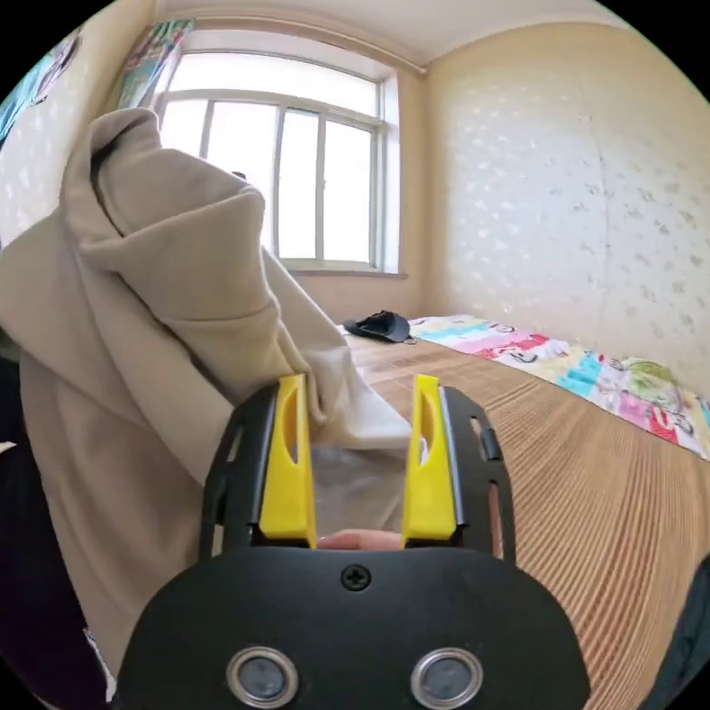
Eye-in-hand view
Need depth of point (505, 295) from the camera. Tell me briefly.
Roughly 1.55 m from the viewpoint.

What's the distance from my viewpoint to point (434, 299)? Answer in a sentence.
The depth is 2.11 m.

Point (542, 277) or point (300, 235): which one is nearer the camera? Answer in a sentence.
The closer one is point (542, 277).

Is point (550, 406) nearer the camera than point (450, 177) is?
yes

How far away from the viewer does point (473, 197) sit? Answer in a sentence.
I'd say 1.60 m.

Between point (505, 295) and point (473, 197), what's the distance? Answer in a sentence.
The distance is about 0.79 m.

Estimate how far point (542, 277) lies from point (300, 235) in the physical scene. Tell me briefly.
About 1.70 m apart.

